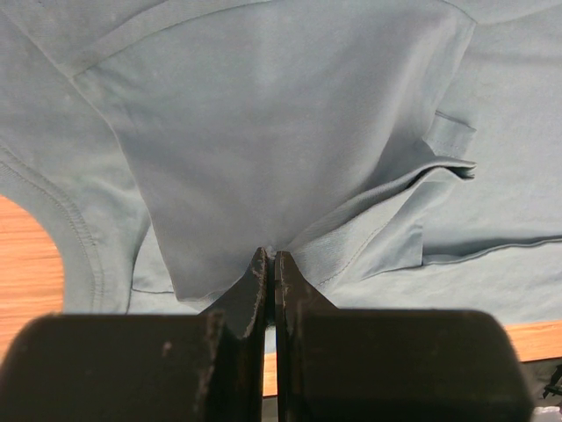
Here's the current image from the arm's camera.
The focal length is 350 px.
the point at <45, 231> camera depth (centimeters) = 23.3
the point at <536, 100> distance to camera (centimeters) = 24.0
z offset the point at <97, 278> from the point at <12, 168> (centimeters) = 5.0
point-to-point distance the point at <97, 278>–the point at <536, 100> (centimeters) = 34.2
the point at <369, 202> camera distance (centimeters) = 23.3
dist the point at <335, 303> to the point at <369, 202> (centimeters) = 11.8
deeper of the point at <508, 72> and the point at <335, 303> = point at <335, 303>
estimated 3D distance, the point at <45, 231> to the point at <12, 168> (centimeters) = 4.8
